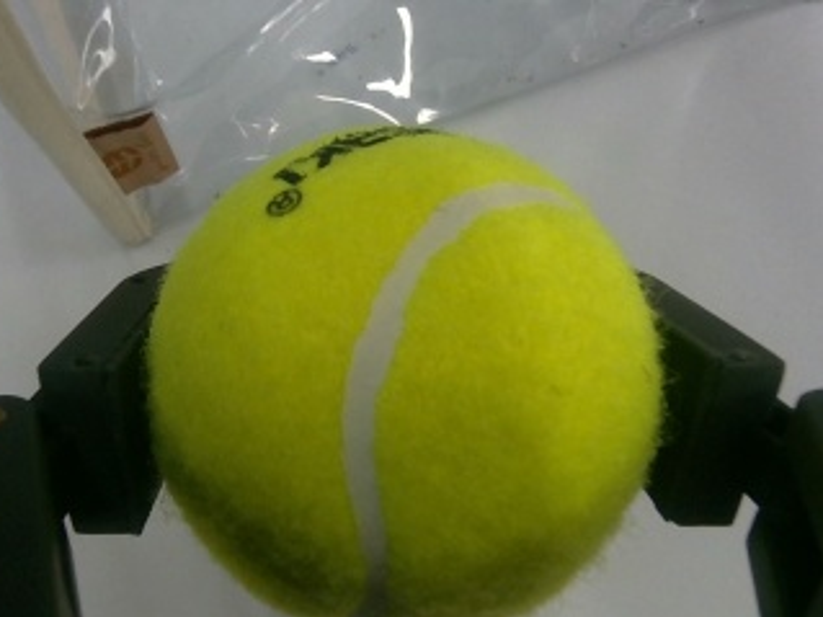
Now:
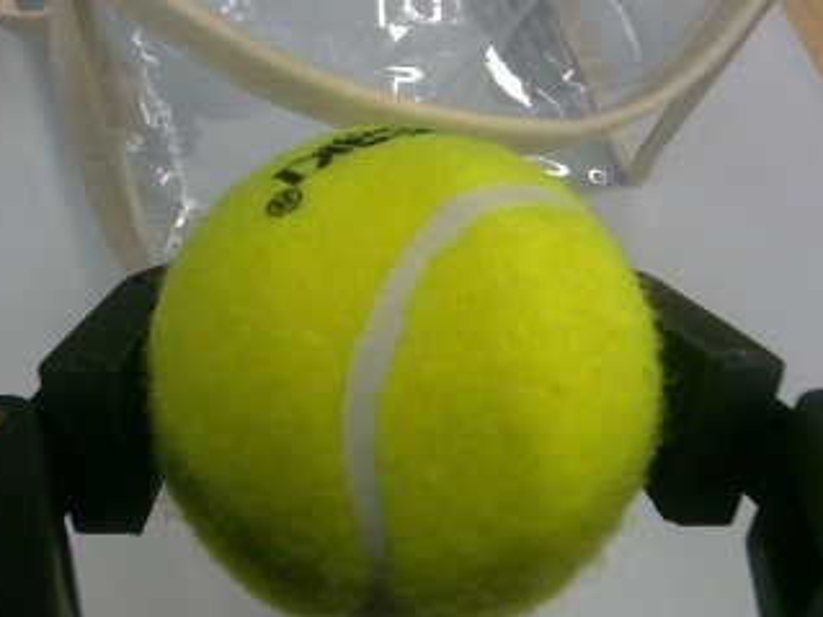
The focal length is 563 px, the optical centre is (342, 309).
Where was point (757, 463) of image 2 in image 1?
on the gripper
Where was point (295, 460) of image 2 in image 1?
moved
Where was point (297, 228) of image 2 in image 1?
moved
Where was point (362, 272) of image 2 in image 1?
moved
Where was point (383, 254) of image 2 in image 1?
moved
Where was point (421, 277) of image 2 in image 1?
moved
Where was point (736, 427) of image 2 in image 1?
on the gripper
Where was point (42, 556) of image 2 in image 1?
on the gripper
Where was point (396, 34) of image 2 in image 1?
out of view
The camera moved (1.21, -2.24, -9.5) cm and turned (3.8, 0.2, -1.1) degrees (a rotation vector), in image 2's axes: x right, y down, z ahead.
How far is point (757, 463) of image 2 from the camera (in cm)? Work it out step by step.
In image 1: it moves with the camera, so can't triangulate
Estimated depth ~ 7.4 cm
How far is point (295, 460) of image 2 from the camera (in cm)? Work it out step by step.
In image 1: it moved, so can't triangulate
Estimated depth ~ 5.9 cm
